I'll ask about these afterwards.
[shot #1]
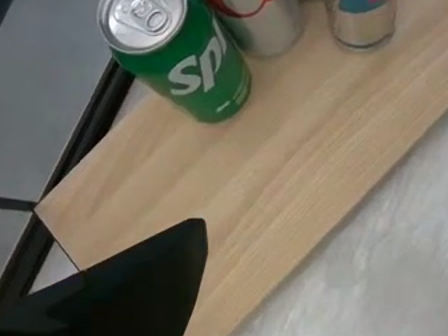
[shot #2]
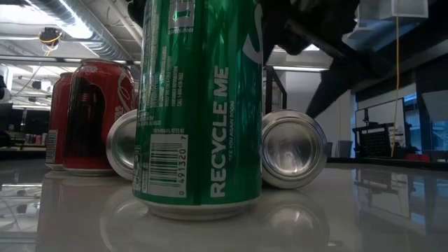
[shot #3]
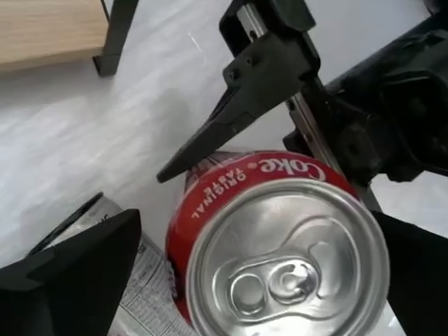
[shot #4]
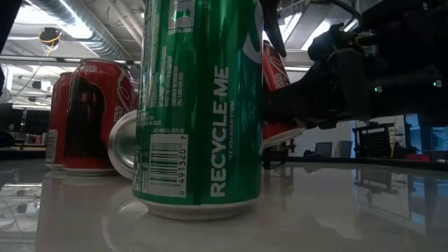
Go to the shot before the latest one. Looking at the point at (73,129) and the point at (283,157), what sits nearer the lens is the point at (283,157).
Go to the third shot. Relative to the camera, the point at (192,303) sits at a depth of 7.7 cm.
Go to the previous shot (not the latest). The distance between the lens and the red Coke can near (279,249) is 8.0 cm.
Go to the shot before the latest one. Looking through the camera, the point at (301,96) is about 15.5 cm away.
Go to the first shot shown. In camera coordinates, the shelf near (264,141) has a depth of 34.6 cm.
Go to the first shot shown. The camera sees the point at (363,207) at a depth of 35.4 cm.
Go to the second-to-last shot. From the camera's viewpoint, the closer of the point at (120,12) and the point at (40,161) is the point at (120,12).
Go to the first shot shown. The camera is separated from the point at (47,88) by 157.3 cm.
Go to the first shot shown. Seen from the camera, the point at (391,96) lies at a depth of 31.8 cm.
